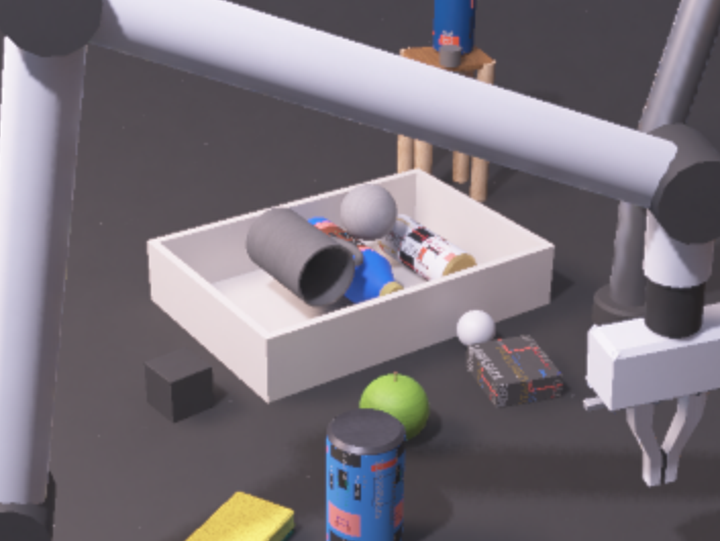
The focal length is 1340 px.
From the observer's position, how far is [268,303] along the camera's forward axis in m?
1.543

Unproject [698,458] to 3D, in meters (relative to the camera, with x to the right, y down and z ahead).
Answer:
(0.327, 0.181, 1.286)

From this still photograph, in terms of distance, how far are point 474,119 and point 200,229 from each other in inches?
28.77

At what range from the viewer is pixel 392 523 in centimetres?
113.1

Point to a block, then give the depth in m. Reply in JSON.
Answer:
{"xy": [180, 384], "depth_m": 1.316}

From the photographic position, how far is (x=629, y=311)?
1.470m

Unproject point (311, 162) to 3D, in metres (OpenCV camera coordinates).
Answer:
(-0.069, -0.154, 1.915)

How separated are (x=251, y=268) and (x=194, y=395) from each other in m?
0.305

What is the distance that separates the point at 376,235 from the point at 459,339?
0.175 metres

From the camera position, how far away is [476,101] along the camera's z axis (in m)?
0.865

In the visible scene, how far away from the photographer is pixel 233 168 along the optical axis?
1892 millimetres

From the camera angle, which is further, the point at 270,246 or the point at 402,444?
the point at 270,246

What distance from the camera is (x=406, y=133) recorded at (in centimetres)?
87.0

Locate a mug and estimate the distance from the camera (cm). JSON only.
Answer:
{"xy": [292, 248], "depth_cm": 144.3}

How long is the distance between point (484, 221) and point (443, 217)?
3.25 inches

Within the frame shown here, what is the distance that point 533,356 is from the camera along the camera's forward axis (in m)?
1.397

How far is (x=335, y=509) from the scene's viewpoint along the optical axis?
112.5cm
